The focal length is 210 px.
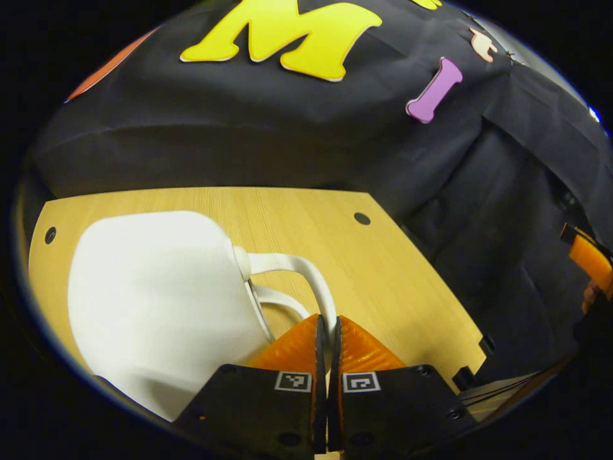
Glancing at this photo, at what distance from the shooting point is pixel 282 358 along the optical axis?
8.2 cm

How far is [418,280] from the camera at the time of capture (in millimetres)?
434

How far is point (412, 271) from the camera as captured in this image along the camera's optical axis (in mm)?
452

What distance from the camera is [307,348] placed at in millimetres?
92

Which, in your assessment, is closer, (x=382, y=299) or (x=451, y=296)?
(x=382, y=299)

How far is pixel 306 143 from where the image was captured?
0.45m

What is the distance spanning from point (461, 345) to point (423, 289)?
0.680 feet

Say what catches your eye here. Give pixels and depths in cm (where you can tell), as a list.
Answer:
- small white suitcase (162, 300)
- wooden table (372, 268): 41.9 cm

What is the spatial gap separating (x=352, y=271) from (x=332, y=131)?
0.37 meters

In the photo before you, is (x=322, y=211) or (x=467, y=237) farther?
(x=467, y=237)

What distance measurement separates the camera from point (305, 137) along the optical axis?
0.43 meters

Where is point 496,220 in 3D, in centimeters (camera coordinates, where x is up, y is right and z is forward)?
(4.8, 77.9, 56.3)

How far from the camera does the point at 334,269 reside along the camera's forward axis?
1.267ft

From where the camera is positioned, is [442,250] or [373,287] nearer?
[373,287]

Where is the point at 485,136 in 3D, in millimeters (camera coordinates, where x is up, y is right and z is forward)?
(463, 731, 507)

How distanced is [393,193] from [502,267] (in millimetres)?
627

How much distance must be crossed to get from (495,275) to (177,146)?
46.58 inches

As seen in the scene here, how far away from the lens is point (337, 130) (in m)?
0.44
